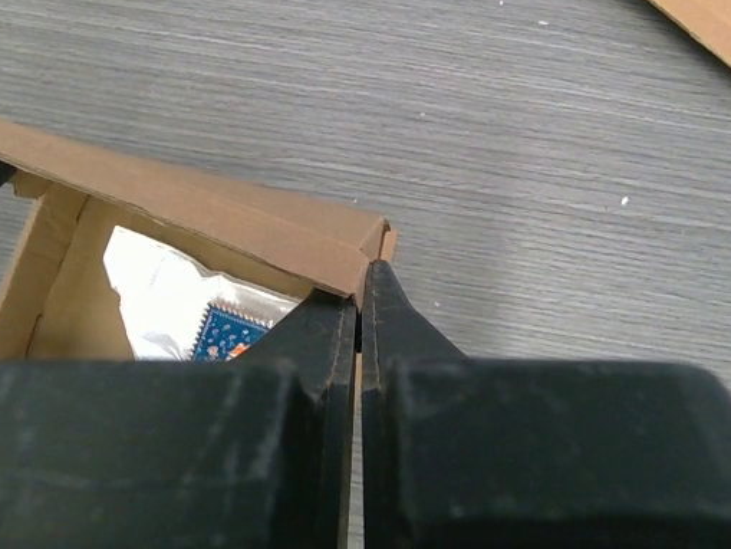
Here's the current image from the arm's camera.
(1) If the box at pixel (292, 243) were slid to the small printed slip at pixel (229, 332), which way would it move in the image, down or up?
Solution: Down.
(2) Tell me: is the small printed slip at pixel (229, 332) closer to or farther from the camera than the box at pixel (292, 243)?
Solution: Farther.
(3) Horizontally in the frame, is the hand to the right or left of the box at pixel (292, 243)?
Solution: Right.
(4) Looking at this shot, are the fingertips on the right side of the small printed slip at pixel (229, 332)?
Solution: Yep.
